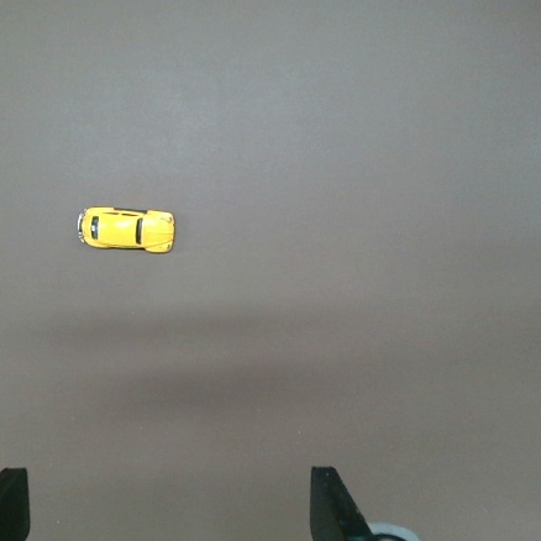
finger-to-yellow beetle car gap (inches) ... 16.4
